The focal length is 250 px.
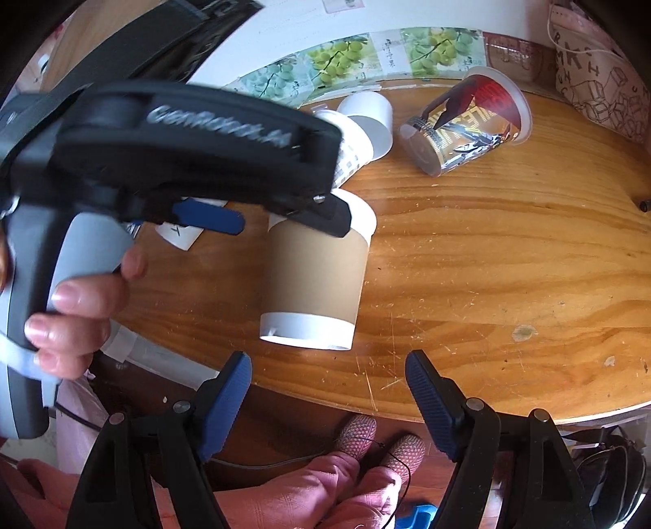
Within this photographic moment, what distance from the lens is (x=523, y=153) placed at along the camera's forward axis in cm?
17.2

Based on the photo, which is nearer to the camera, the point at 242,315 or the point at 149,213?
the point at 149,213

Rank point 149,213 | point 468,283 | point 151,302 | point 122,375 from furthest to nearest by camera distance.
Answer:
point 122,375 > point 151,302 > point 468,283 > point 149,213

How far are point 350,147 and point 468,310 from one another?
0.499 feet

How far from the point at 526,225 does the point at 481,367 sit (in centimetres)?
11.6

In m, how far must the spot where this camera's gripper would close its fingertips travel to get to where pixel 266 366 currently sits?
0.063

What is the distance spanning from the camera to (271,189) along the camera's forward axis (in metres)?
0.068

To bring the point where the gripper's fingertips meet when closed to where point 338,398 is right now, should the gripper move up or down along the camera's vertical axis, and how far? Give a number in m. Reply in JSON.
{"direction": "down", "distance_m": 0.031}

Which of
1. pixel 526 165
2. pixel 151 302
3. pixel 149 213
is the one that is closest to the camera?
pixel 149 213

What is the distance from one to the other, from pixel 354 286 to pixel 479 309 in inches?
3.20

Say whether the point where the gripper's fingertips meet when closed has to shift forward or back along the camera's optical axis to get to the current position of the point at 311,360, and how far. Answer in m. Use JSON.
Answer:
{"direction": "forward", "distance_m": 0.030}

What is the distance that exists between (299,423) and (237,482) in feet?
1.508

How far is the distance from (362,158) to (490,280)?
14.3 cm

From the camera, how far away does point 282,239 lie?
0.125 m

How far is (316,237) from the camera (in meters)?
0.121

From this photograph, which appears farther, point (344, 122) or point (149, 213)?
point (344, 122)

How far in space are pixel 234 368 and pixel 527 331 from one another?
16.3 centimetres

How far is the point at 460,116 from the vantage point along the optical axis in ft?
0.457

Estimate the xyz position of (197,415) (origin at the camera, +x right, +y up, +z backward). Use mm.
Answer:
(-44, -43, -68)

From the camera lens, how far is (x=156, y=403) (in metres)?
1.144

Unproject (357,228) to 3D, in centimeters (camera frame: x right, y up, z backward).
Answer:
(1.5, 3.2, -13.1)

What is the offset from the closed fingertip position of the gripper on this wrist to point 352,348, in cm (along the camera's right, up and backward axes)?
(1.4, -0.2, -2.4)

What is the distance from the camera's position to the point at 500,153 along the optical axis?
0.182 meters

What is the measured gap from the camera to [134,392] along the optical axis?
1.263m

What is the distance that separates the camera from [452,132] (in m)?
0.145

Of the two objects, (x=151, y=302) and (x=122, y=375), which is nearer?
(x=151, y=302)

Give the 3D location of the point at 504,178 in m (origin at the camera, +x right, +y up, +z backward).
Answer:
(0.157, 0.097, -0.169)
